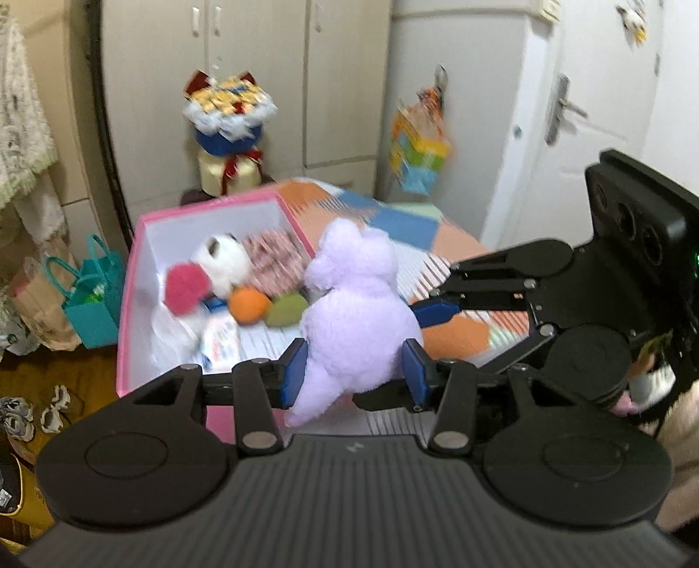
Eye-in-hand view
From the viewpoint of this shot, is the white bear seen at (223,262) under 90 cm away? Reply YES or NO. YES.
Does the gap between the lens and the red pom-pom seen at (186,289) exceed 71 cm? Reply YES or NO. NO.
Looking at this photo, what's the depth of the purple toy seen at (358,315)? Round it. ~15 cm.
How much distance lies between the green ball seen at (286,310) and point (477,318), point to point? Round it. ~26 cm.
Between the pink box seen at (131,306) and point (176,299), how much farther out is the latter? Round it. ~5 cm.
